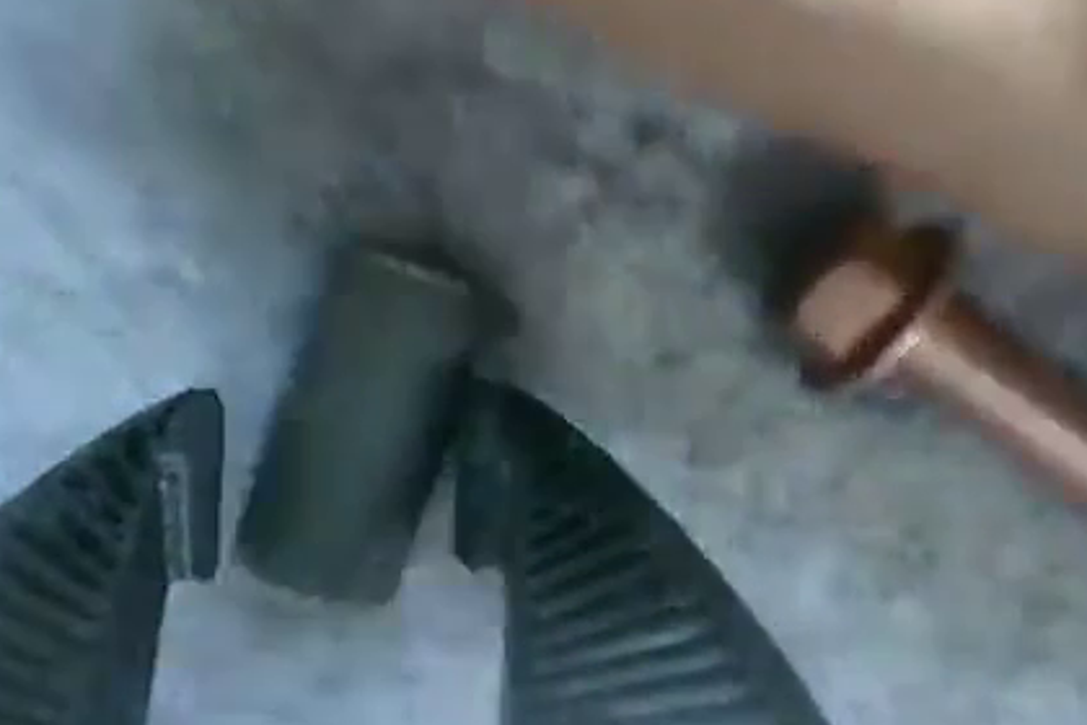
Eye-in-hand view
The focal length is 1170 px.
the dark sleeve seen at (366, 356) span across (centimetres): 1.9
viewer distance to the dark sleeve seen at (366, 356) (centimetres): 12.5
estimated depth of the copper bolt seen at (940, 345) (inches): 4.7
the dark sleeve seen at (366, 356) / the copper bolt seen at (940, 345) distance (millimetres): 58
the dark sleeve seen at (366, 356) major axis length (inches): 1.5
